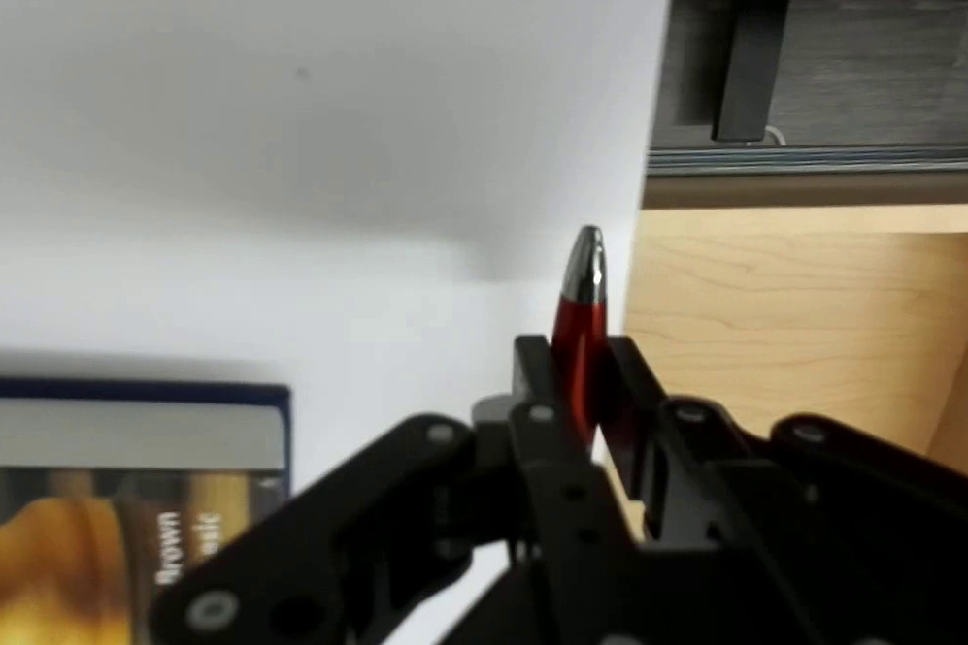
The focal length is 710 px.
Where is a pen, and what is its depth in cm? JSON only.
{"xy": [582, 328], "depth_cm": 16.0}
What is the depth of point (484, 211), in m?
0.200
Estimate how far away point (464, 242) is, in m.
0.204
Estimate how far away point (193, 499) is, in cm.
18.8
